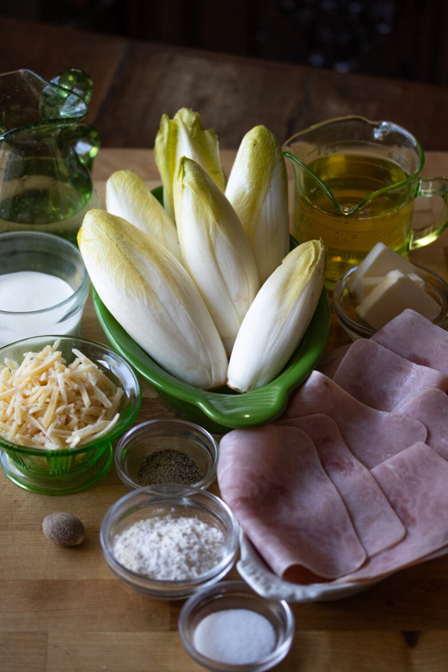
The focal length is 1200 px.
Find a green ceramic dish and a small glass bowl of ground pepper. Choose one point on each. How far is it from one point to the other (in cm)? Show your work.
Green ceramic dish: pixel (223, 400), depth ≈ 84.3 cm
Small glass bowl of ground pepper: pixel (166, 454), depth ≈ 87.3 cm
Offset in the image plane ≈ 5.8 cm
Depth offset = 87.3 - 84.3 = 3.0 cm
Straight-line distance = sqrt(offset in the image plane^2 + depth offset^2) = sqrt(5.8^2 + 3.0^2) = 6.5 cm
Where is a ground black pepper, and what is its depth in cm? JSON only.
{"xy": [169, 468], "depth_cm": 86.3}
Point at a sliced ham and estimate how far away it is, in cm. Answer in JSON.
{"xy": [288, 504], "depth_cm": 81.3}
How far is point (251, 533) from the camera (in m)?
0.783
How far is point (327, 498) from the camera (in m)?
0.809
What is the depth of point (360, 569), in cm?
77.4
